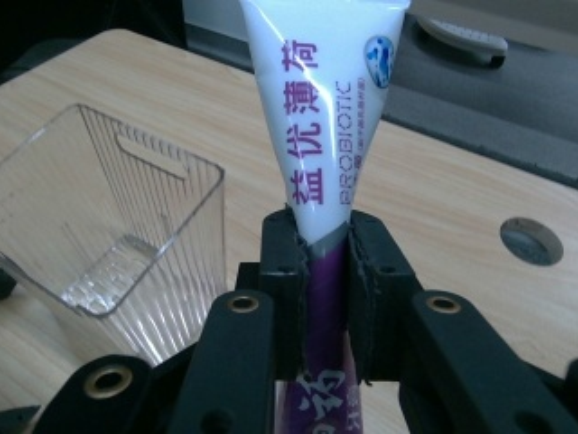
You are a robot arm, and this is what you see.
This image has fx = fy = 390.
From the viewpoint of this photo, the spot at column 392, row 194 is 35.3 centimetres away.
From the viewpoint of this photo, the spot at column 49, row 310 is 26.4 centimetres away.
From the viewpoint of this photo, the spot at column 89, row 207 is 25.9 centimetres away.
From the viewpoint of this photo, the spot at column 237, row 138 is 38.9 centimetres away.
